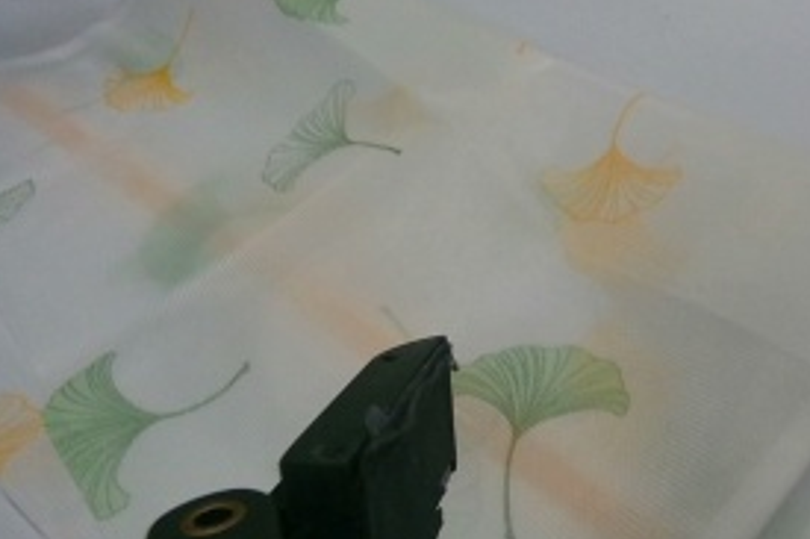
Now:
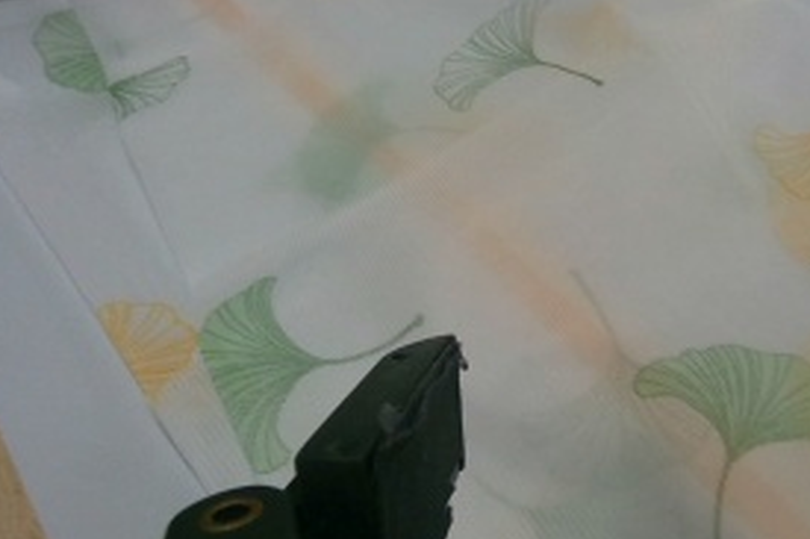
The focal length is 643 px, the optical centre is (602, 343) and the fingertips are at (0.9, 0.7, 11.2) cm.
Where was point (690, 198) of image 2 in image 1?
[484, 234]
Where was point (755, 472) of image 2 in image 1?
[538, 443]
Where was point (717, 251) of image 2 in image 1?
[508, 273]
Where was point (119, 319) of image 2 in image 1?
out of view
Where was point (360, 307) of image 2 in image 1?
[194, 365]
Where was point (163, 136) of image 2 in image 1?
[10, 250]
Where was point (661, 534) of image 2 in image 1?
[462, 506]
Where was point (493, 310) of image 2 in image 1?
[312, 350]
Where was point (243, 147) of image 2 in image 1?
[88, 249]
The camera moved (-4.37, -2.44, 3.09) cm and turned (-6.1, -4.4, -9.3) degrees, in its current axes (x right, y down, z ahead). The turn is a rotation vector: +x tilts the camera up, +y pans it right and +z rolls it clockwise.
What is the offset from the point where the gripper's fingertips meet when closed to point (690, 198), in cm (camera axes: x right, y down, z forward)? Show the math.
Same point in image 1: (484, 234)
Lens distortion: small
Without the rotation = (484, 234) rotated by (6.1, 4.4, 9.3) degrees = (557, 150)
Disparity in x = 557 - 690 = -133 px
Pixels from centre = 557 - 602 = -45 px
Depth = (focal length * move right - pixels from centre * move ahead) / disparity = (643 * (-4.37) - (-45) * 3.09) / (-133) = (-2809.91 - (-139.05)) / (-133) = -2670.86 / (-133) = 20.1 cm
Right of the camera = (x - centre x) * depth / focal length = (690 - 602) * 20.1 / 643 = 2.8 cm
Down from the camera = (y - centre y) * depth / focal length = (198 - 343) * 20.1 / 643 = -4.5 cm
From the fingertips = (right, down, depth) - fingertips = (2.8, -4.5, 20.1) - (0.9, 0.7, 11.2) = (1.9, -5.2, 8.9) cm
Is that point where the fingertips would close? no
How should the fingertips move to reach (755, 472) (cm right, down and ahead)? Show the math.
Same point in image 1: (538, 443)
Lens distortion: small
Without the rotation = (538, 443) rotated by (6.1, 4.4, 9.3) degrees = (578, 366)
Disparity in x = 578 - 755 = -177 px
Pixels from centre = 578 - 602 = -24 px
Depth = (focal length * move right - pixels from centre * move ahead) / disparity = (643 * (-4.37) - (-24) * 3.09) / (-177) = (-2809.91 - (-74.16)) / (-177) = -2735.75 / (-177) = 15.5 cm
Right of the camera = (x - centre x) * depth / focal length = (755 - 602) * 15.5 / 643 = 3.7 cm
Down from the camera = (y - centre y) * depth / focal length = (472 - 343) * 15.5 / 643 = 3.1 cm
From the fingertips = (right, down, depth) - fingertips = (3.7, 3.1, 15.5) - (0.9, 0.7, 11.2) = (2.8, 2.4, 4.3) cm
Is that point where the fingertips would close? no
